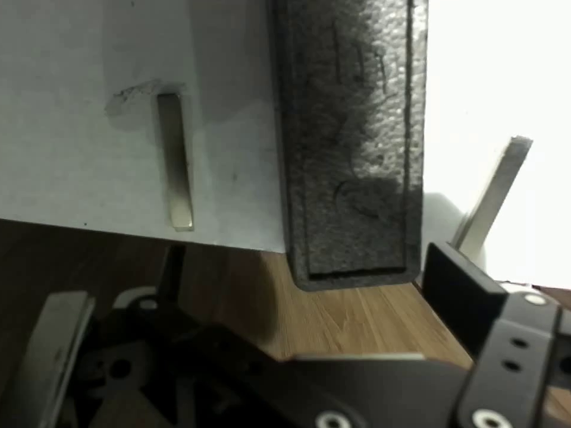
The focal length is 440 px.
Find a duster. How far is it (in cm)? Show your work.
Pixel: (355, 148)
Edge pixels: (281, 145), (423, 145)
Size in the image = 423 - 281 = 142 px
Physical size ≈ 5.1 cm
Distance from the camera = focal length * physical size / size in the image = 440 * 5.1 / 142 = 15.8 cm
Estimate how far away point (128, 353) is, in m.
0.11
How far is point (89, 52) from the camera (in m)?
0.18
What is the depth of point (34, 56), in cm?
18.6
